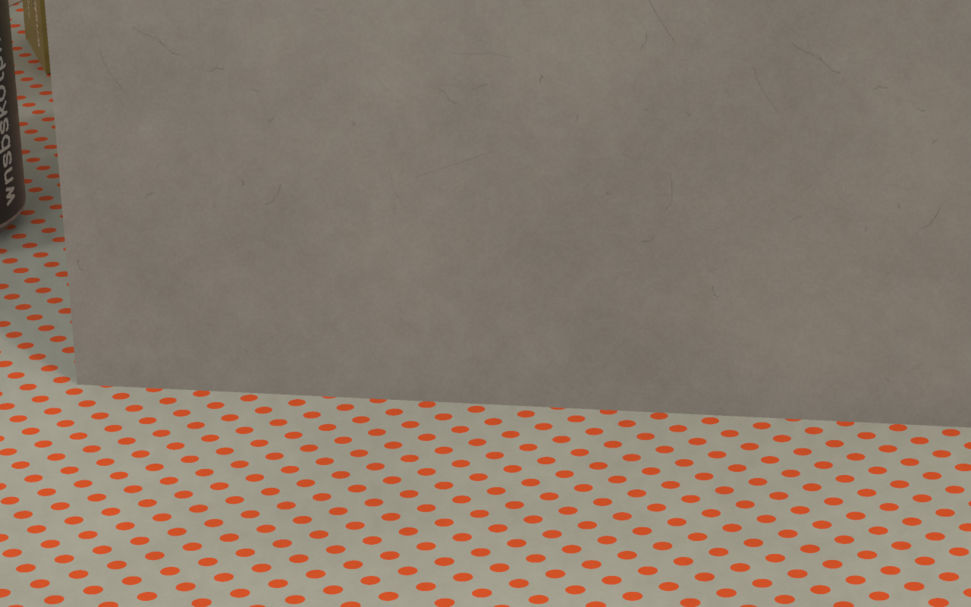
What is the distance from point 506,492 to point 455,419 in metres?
0.042

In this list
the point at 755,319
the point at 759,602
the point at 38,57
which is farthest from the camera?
the point at 38,57

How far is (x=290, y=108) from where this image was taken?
0.711 metres

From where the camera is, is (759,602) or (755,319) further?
(755,319)

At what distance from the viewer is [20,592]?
64.5 centimetres

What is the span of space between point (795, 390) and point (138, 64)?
165 mm

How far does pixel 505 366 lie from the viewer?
28.50 inches

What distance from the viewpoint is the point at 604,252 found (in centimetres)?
70.9

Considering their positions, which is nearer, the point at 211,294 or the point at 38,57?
the point at 211,294

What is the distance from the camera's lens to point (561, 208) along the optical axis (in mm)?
707

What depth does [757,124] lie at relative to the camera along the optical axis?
0.691 meters

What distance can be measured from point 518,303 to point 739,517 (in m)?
0.082

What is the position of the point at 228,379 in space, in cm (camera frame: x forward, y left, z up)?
(73.9, 6.0, -1.8)

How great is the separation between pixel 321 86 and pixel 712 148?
89mm

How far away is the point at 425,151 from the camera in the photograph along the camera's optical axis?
709 mm

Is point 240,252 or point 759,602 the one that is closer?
point 759,602

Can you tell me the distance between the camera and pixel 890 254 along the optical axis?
0.696 meters

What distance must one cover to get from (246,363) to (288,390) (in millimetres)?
12

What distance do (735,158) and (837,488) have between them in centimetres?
7.6

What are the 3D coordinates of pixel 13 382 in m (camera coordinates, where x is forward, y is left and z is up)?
(0.750, 0.112, -0.019)

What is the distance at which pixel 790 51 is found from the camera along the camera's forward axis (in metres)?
0.684

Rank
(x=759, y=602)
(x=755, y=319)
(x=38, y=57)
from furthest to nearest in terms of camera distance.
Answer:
(x=38, y=57) > (x=755, y=319) > (x=759, y=602)

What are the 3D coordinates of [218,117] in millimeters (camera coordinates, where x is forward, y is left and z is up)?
(715, 60, 42)
